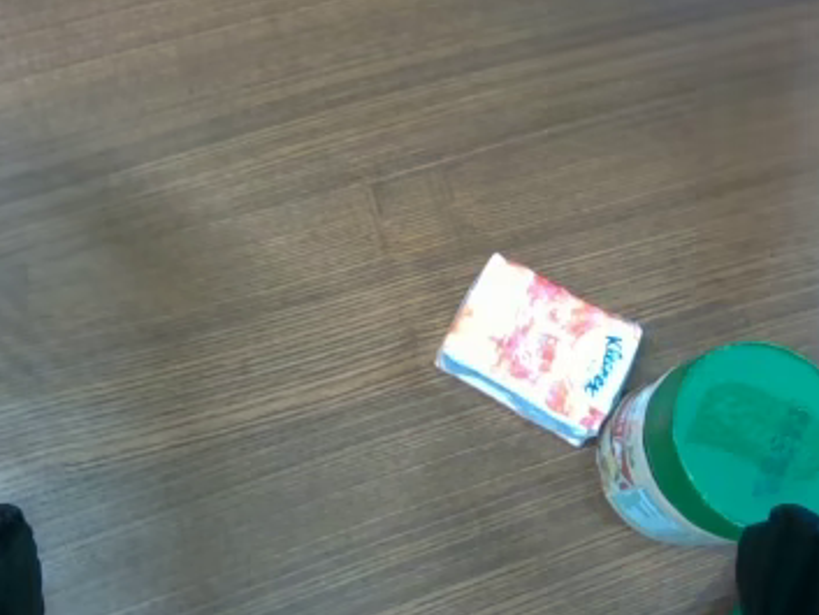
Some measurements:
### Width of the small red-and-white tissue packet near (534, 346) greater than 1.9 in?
Yes

